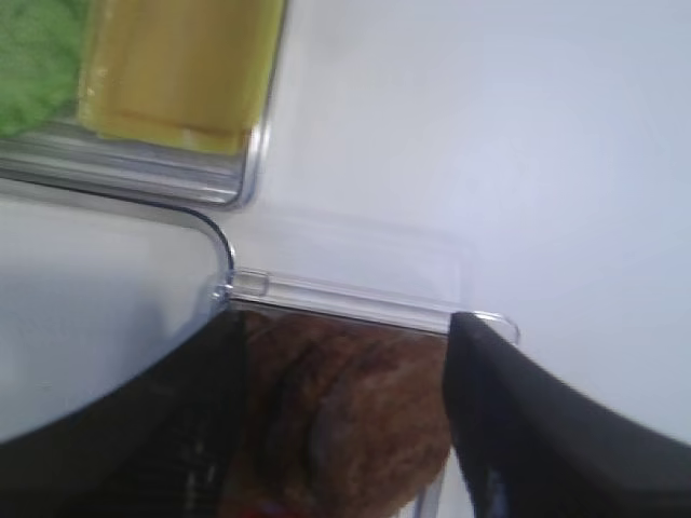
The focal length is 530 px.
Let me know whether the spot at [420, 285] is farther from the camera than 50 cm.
No.
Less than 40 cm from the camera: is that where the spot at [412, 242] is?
Yes.
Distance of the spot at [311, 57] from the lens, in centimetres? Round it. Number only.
27
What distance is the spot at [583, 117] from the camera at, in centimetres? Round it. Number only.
28
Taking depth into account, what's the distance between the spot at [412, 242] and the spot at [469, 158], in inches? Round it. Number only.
2
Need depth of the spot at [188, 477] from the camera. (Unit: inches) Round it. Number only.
3
